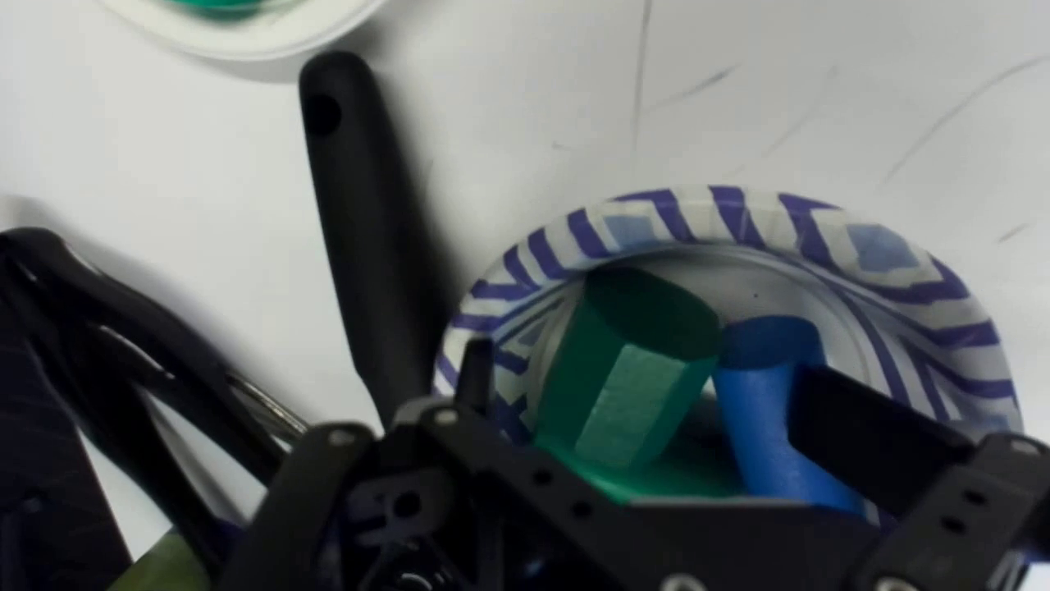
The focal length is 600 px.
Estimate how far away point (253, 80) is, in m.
0.19
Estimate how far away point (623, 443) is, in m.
0.15
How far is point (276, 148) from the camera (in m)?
0.20
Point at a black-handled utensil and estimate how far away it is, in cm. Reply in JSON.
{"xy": [395, 309], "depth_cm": 17.3}
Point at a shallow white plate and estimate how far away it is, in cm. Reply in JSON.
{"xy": [297, 25], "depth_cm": 16.1}
